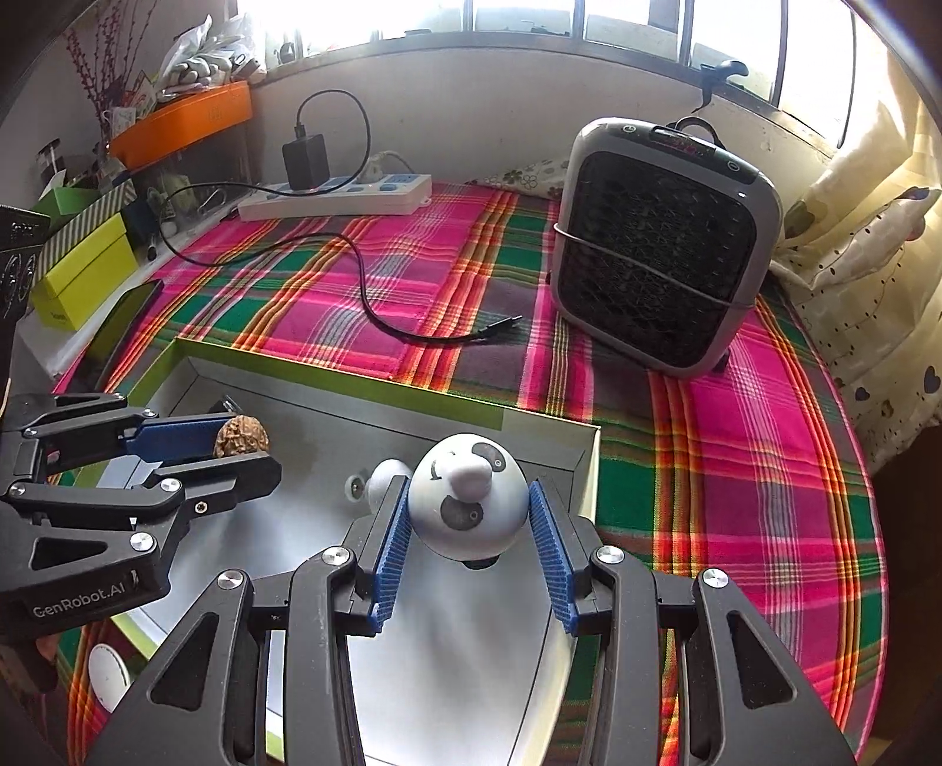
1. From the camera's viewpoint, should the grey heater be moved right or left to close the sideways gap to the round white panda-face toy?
Left.
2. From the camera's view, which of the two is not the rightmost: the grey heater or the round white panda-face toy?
The round white panda-face toy.
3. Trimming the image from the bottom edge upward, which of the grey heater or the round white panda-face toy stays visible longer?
The grey heater.
